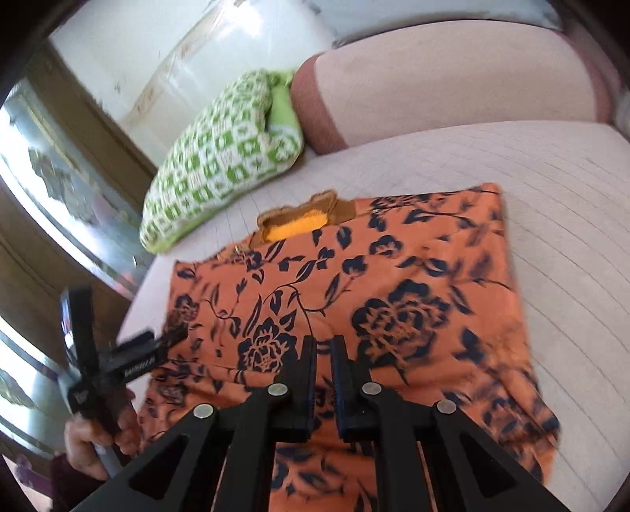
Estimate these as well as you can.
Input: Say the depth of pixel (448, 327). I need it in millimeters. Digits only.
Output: 146
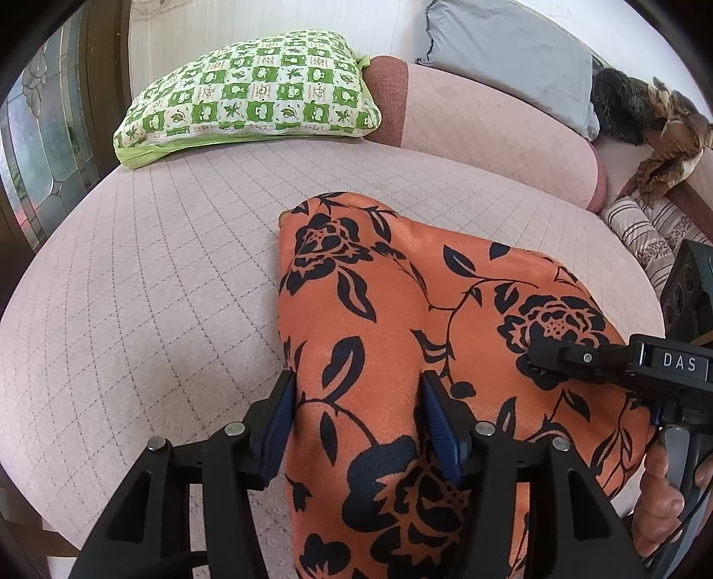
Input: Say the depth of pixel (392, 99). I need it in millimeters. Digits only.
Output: 473
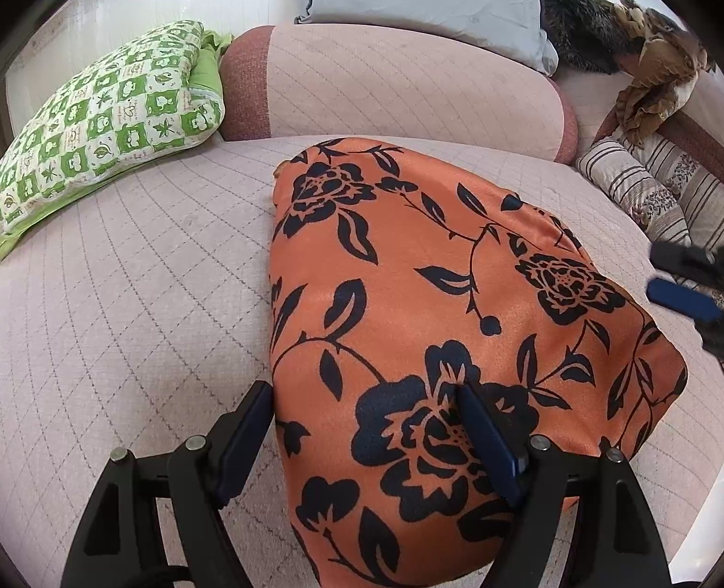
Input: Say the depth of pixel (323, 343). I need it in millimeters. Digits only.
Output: 108
